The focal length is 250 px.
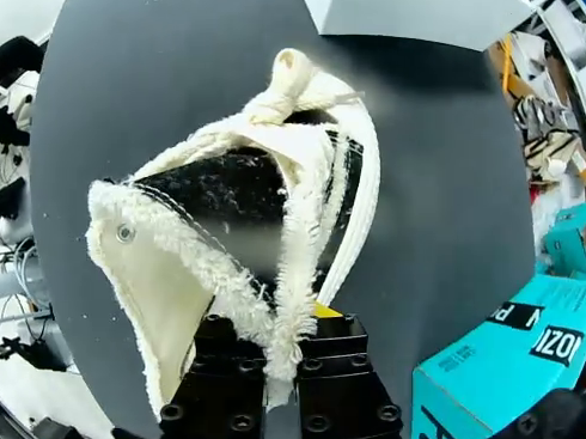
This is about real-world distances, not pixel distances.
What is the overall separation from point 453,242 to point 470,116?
0.161 metres

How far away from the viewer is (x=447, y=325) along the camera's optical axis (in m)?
0.239

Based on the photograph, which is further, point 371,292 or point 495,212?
point 495,212

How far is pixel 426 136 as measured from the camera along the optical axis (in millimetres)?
233

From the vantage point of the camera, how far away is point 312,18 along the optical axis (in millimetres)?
216

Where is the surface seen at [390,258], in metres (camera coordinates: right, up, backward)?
(0.093, -0.039, -0.228)

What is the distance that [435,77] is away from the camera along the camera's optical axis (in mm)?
236

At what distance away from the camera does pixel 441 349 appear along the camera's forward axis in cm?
24.0

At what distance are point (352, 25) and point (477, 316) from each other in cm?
37.9

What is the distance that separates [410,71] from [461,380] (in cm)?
34.3

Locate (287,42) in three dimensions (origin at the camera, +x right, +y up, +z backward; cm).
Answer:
(-0.4, 18.1, -21.4)

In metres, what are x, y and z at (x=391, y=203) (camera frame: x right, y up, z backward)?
(0.094, 0.014, -0.228)

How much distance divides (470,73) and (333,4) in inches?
8.96

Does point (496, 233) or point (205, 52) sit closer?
point (205, 52)

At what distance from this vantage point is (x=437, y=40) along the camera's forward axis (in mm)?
232

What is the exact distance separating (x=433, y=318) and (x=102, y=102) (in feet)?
1.419

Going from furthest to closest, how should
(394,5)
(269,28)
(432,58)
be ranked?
(432,58) → (269,28) → (394,5)

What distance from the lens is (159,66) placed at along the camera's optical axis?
19.8cm

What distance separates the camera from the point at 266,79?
0.695ft

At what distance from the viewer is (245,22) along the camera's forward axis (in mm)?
208

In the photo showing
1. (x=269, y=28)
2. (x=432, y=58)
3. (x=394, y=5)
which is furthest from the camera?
(x=432, y=58)

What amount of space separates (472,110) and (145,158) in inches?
15.07

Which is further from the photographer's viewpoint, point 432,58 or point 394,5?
point 432,58
